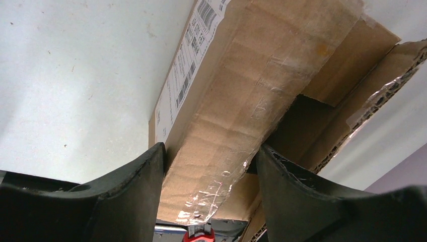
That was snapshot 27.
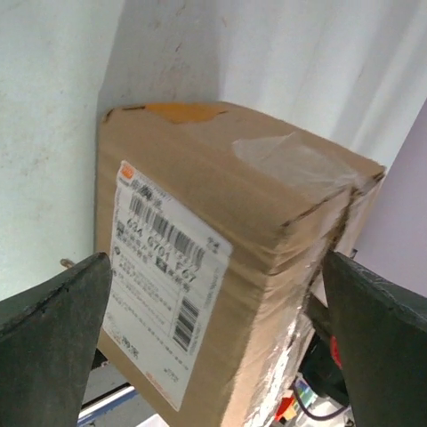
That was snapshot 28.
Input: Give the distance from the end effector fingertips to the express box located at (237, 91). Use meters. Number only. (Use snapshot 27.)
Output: 0.054
